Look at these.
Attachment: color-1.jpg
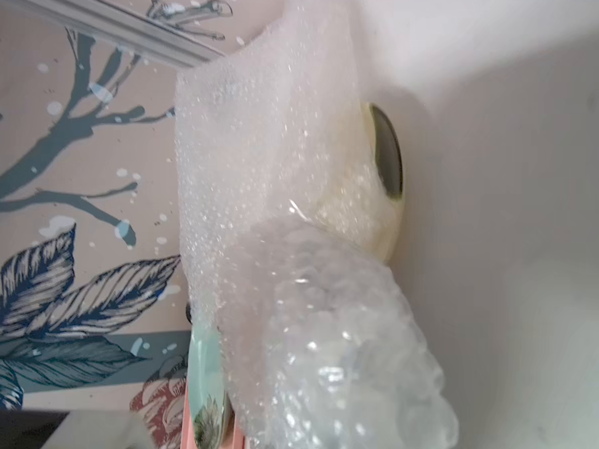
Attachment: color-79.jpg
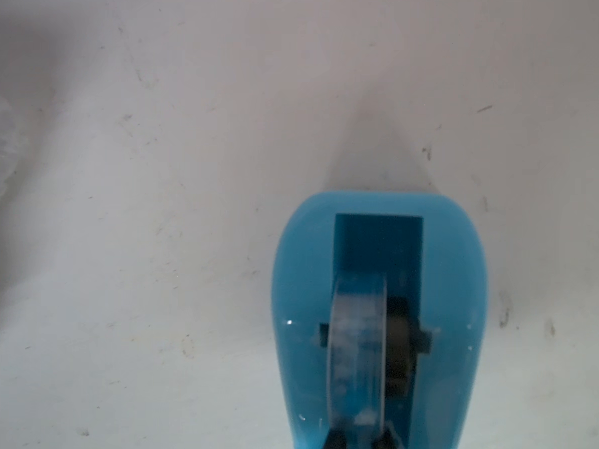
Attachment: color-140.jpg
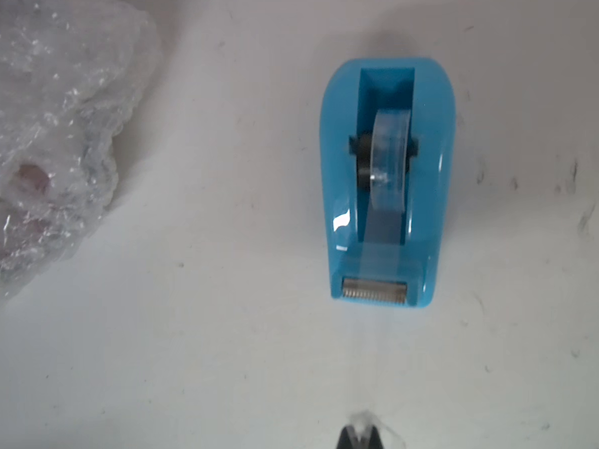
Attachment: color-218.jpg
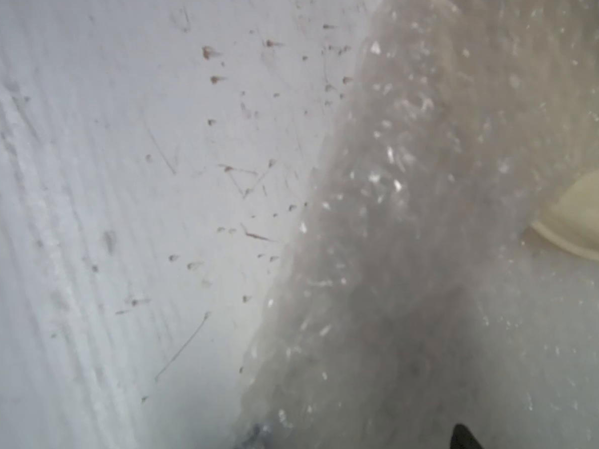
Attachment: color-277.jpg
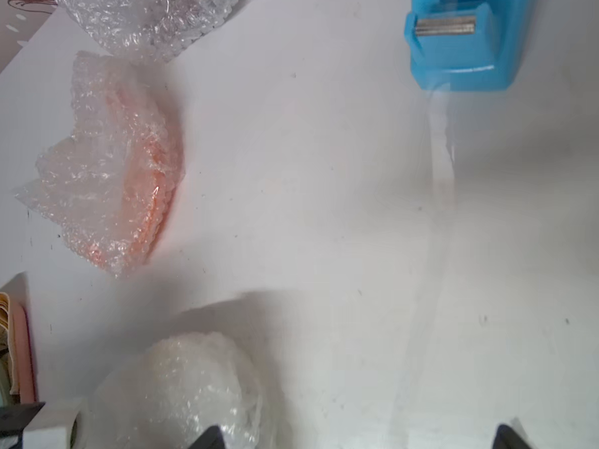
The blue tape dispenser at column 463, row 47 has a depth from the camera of 5.4 inches.
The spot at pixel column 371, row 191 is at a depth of 7.7 inches.
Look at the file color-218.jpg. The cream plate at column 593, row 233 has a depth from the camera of 4.3 inches.
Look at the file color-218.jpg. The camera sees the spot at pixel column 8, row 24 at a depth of 3.7 inches.
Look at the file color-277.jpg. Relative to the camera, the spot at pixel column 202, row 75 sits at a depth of 11.9 inches.
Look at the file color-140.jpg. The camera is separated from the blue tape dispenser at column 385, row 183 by 5.1 inches.
